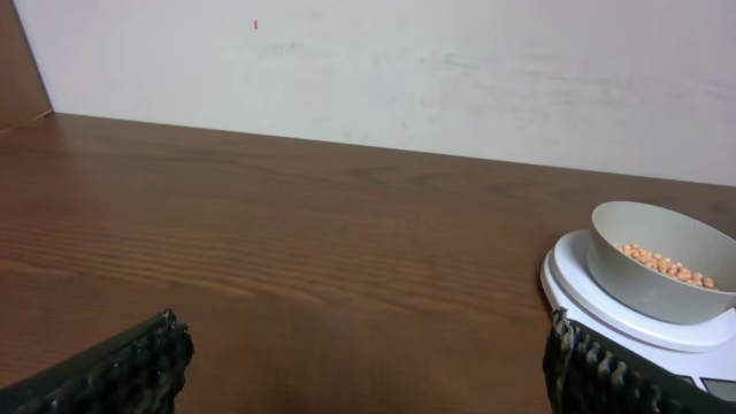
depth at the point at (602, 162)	24 inches
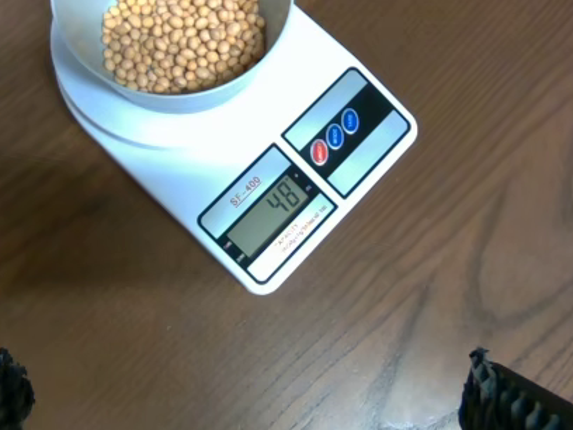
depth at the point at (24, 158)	11 inches
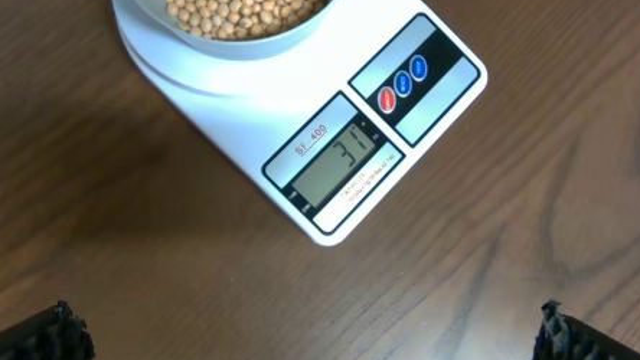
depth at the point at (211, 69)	10 inches
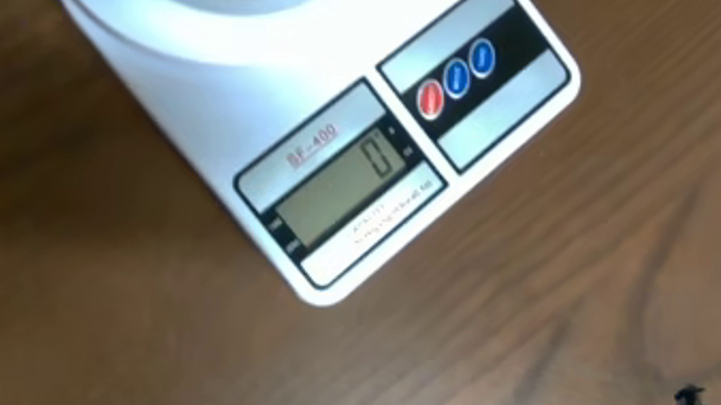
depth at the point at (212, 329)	11 inches
